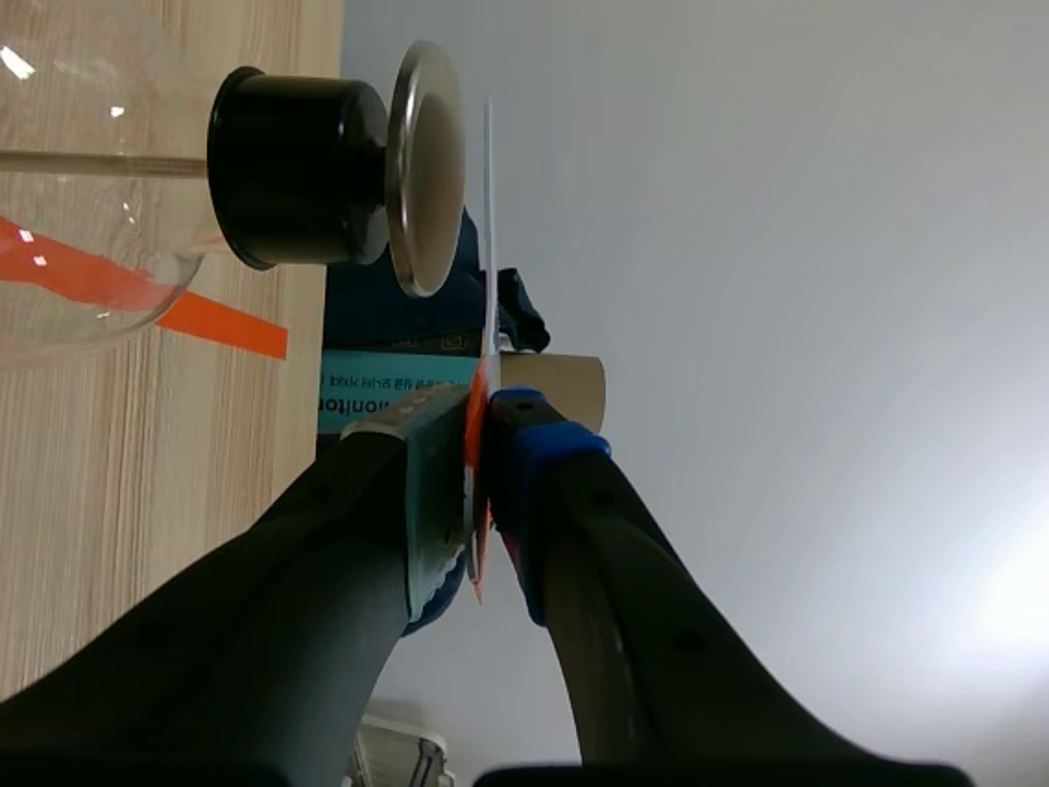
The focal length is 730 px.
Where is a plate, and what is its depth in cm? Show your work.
Position in the image: (423, 167)
Opposite edges: (424, 41), (424, 296)
Size in the image = 296 − 41 = 255 px
Real size ≈ 4.7 cm
Depth = focal length × real size ÷ size in the image = 730 × 4.7 ÷ 255 = 13.5 cm
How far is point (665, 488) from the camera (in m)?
1.311
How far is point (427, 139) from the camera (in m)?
0.134
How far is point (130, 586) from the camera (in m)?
0.299
